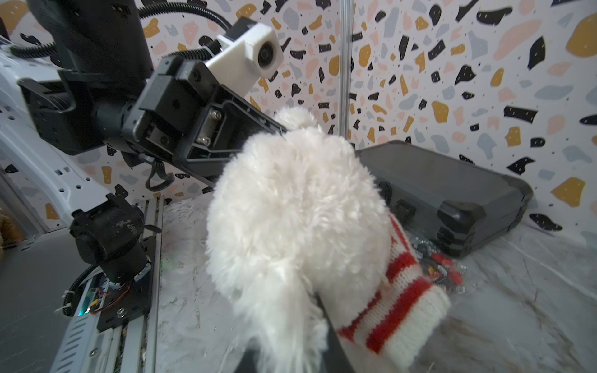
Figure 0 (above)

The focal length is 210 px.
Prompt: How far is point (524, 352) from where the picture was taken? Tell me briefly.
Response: 26.2cm or so.

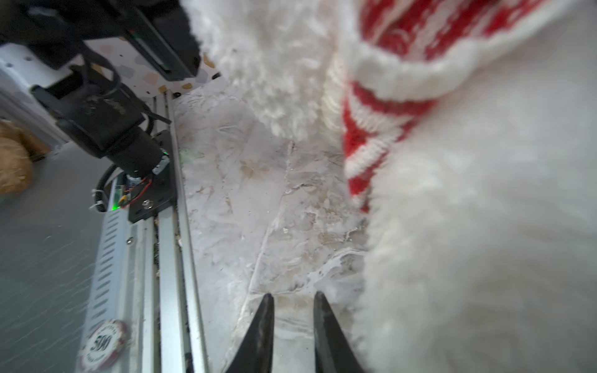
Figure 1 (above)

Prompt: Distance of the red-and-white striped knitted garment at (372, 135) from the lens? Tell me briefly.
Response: 7.8cm from the camera.

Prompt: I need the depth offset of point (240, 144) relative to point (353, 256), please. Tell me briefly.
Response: Roughly 15.2cm.

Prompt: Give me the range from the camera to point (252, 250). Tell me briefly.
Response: The depth is 23.5cm.

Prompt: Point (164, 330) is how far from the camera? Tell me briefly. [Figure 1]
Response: Approximately 20.9cm.

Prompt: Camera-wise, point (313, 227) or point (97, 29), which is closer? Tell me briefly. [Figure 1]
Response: I'd say point (97, 29).

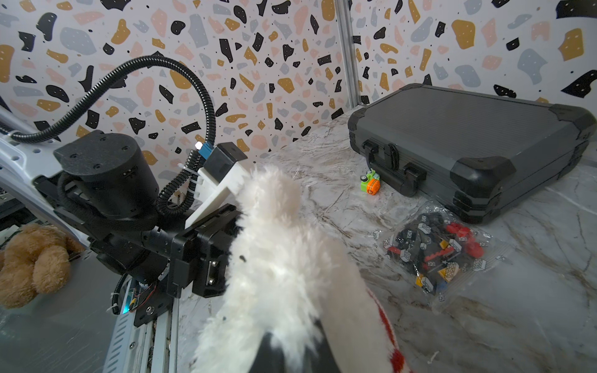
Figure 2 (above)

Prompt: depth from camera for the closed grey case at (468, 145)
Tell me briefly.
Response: 31.5cm from the camera.

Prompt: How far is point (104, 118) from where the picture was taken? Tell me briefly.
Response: It's about 57.1cm away.

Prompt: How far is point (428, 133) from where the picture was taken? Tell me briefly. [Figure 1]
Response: It's 6.9cm away.

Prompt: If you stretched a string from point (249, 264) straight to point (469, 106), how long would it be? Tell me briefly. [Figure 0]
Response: About 66.7cm apart.

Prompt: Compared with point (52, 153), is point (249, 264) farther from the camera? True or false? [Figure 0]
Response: False

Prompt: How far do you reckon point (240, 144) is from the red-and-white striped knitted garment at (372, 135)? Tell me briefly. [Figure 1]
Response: Around 30.6cm.

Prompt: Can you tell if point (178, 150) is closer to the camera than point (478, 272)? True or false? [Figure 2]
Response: False

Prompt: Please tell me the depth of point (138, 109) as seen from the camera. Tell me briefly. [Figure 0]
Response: It's about 13.6cm away.

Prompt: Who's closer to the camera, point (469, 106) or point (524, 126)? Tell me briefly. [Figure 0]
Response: Should be point (524, 126).

